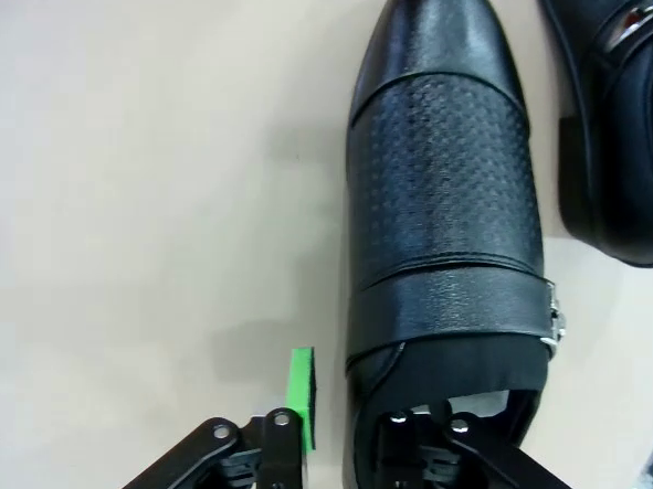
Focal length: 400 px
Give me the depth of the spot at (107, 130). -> 16.5 cm
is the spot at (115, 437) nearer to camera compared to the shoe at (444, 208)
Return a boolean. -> false
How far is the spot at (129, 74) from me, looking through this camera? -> 16.2 cm
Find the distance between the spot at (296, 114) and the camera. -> 17.7 cm
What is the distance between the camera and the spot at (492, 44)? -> 14.3 cm
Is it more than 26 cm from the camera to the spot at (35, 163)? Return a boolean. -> false
